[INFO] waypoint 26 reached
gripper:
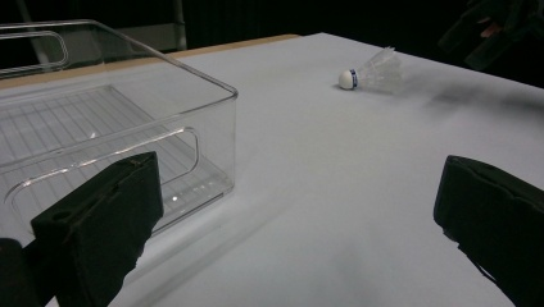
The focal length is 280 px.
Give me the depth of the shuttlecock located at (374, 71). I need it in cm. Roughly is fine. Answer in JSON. {"estimate_cm": 39}
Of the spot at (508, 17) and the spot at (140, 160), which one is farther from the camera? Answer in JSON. {"estimate": "spot at (508, 17)"}
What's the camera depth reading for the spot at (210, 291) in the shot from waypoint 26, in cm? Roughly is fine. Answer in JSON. {"estimate_cm": 15}
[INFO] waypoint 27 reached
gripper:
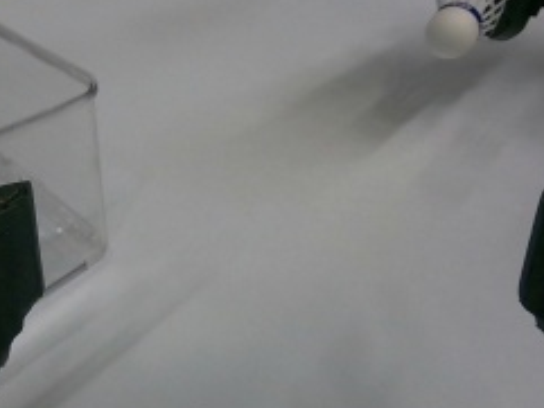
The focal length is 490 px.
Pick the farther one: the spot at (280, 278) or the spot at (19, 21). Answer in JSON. {"estimate": "spot at (19, 21)"}
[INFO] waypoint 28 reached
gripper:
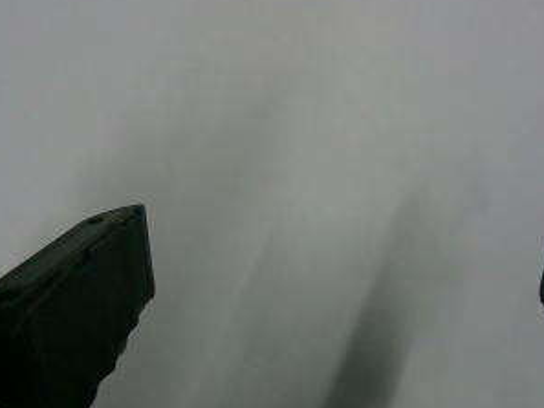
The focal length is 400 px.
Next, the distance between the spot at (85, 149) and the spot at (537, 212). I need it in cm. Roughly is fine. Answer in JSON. {"estimate_cm": 18}
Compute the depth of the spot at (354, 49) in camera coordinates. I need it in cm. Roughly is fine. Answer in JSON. {"estimate_cm": 17}
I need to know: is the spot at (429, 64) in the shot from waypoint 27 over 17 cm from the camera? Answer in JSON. {"estimate": true}
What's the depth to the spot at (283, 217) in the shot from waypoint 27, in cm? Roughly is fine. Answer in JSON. {"estimate_cm": 24}
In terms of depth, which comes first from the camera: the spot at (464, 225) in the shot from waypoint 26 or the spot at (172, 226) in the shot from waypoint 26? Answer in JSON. {"estimate": "spot at (464, 225) in the shot from waypoint 26"}
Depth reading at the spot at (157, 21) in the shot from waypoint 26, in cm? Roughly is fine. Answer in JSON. {"estimate_cm": 187}
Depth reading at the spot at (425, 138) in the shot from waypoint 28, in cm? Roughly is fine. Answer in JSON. {"estimate_cm": 16}
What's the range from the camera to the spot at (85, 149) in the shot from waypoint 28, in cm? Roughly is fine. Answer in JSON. {"estimate_cm": 15}
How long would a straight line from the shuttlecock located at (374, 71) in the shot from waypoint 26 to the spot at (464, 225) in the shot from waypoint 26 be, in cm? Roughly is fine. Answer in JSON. {"estimate_cm": 36}
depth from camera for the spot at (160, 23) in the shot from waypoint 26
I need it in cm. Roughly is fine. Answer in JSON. {"estimate_cm": 188}
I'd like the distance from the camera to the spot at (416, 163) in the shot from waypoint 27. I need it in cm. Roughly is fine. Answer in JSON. {"estimate_cm": 29}
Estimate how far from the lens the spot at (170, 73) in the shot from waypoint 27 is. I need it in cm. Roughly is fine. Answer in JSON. {"estimate_cm": 33}
